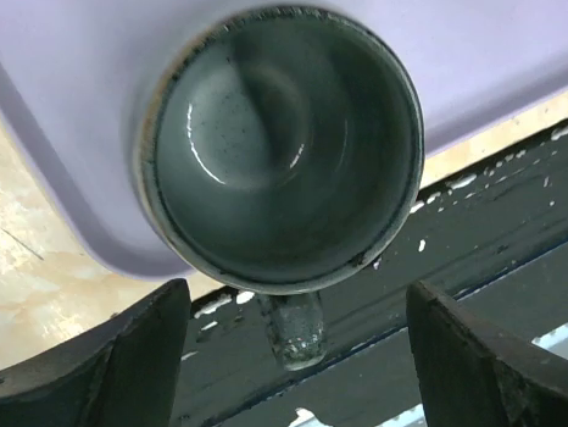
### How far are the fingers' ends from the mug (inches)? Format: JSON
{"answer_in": 3.0}

